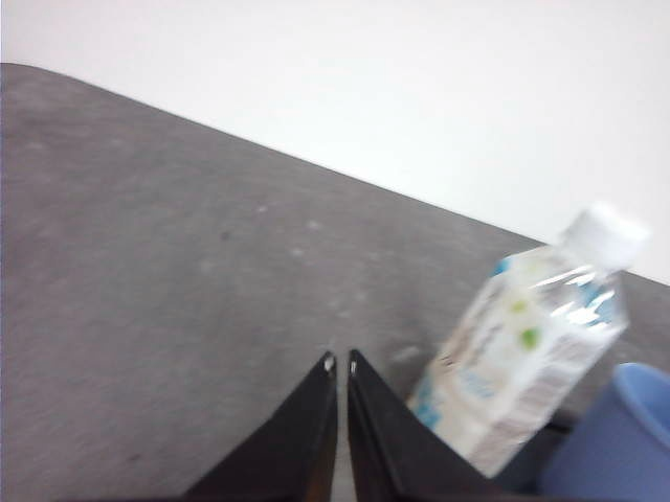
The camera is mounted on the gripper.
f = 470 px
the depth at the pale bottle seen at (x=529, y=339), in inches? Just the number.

8.9

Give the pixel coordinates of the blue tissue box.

No blue tissue box in this image

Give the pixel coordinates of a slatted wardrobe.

No slatted wardrobe visible

